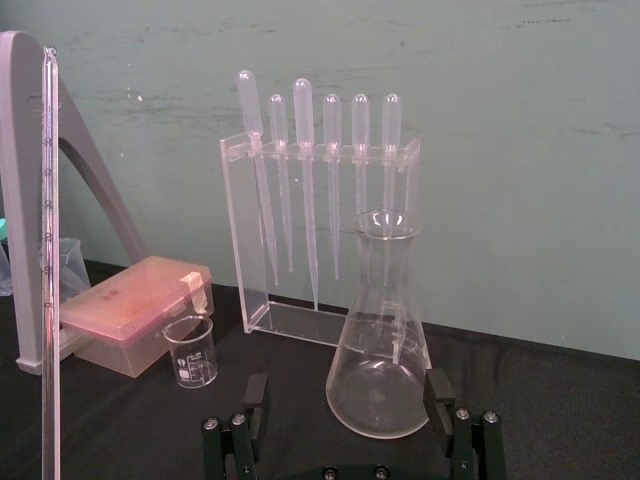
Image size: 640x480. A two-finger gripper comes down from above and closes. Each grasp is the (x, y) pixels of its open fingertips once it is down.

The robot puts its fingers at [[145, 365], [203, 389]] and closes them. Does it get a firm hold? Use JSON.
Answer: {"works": false, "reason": "slips"}

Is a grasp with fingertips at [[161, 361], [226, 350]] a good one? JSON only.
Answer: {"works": true}

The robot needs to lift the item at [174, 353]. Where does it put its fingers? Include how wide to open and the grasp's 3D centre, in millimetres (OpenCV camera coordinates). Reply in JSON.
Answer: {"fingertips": [[157, 366], [229, 345]], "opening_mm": 60, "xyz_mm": [-111, 94, 337]}

